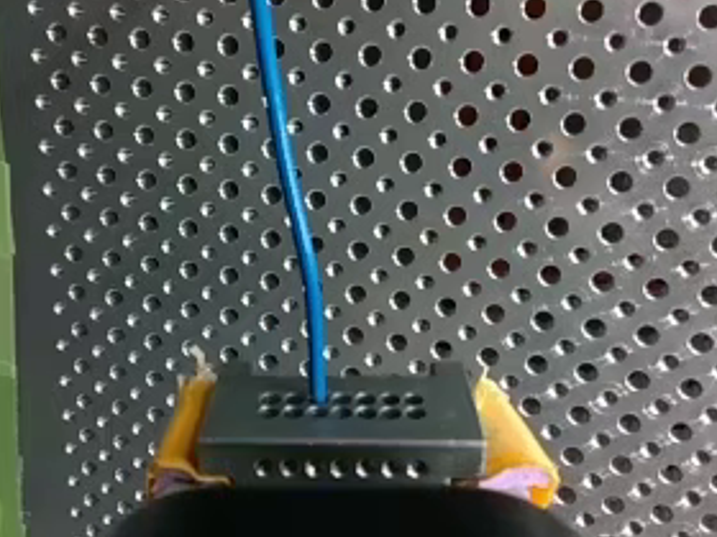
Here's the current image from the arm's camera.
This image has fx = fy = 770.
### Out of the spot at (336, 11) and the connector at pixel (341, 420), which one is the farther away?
spot at (336, 11)

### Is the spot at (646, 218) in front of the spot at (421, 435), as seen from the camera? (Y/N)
N.

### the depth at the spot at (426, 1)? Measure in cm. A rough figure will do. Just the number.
30

